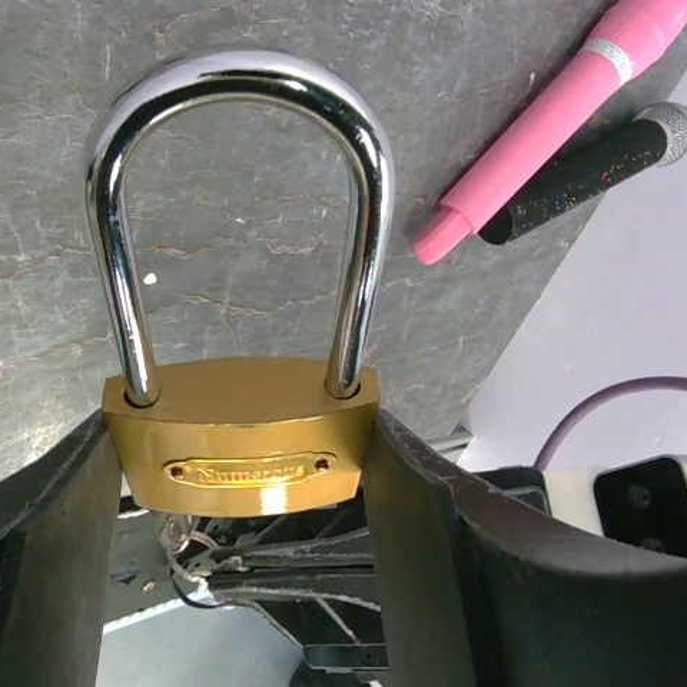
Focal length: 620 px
Using the usual image convention with the origin at the top-left corner, which has a smaller row index: the steel shackle located at x=271, y=78 or the brass lock located at x=241, y=444?
the steel shackle
Scanning the photo bottom row first and moving up, which gets encountered earlier, the steel shackle located at x=271, y=78 or the brass lock located at x=241, y=444?
the brass lock
